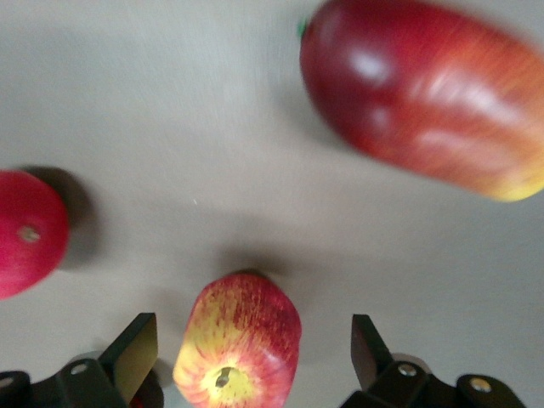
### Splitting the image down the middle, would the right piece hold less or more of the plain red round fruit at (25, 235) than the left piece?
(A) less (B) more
(A) less

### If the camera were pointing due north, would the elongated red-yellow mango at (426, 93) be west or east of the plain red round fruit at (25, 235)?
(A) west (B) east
(B) east

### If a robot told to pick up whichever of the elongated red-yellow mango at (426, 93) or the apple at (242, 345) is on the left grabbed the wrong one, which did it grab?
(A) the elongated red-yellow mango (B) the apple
(A) the elongated red-yellow mango

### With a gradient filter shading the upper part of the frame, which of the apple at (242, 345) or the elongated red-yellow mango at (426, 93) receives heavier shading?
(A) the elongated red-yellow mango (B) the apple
(A) the elongated red-yellow mango

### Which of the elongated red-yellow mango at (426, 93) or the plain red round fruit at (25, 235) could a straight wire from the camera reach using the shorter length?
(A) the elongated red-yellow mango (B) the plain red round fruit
(A) the elongated red-yellow mango

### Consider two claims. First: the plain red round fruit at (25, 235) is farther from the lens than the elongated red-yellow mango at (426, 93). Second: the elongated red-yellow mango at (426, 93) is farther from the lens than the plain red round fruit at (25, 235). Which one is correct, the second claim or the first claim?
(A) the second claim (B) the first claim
(B) the first claim

